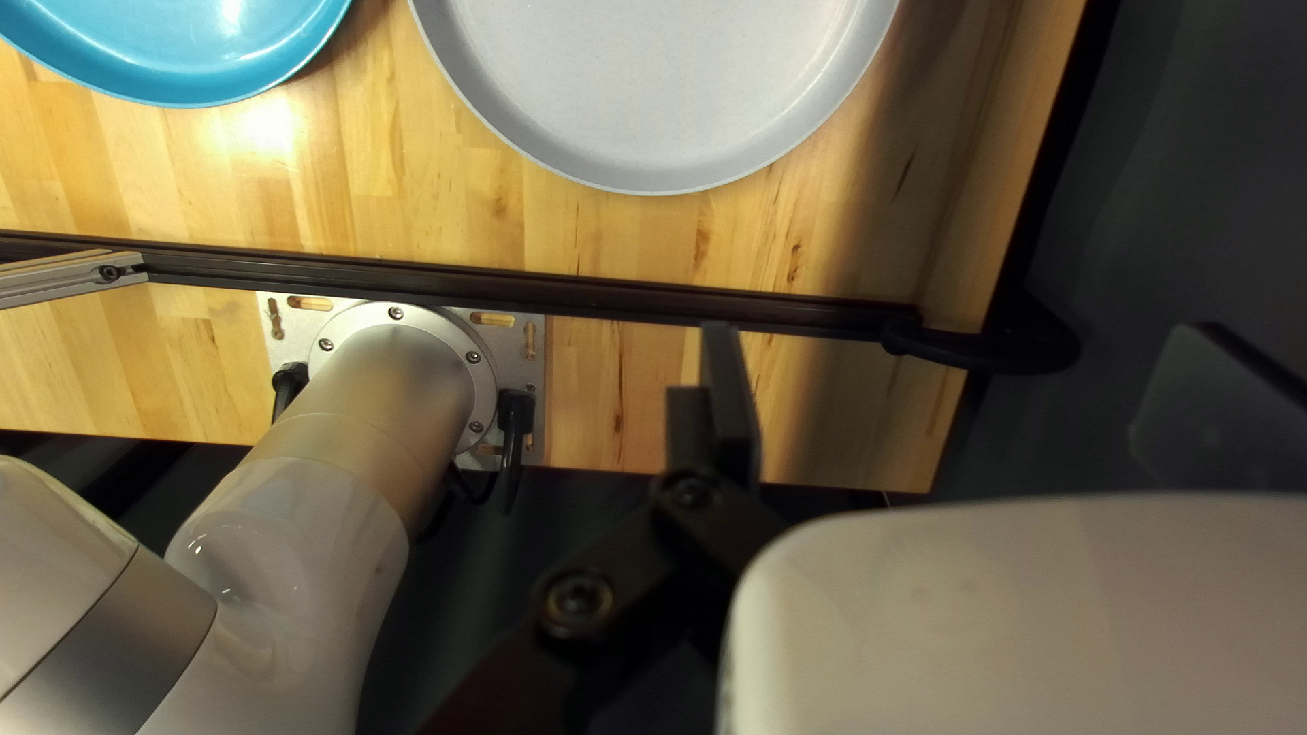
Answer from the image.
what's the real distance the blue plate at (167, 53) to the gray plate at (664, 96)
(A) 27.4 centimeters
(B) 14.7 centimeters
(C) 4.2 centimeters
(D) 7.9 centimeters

A

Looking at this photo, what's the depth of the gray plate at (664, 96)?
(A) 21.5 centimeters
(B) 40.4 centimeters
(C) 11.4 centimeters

B

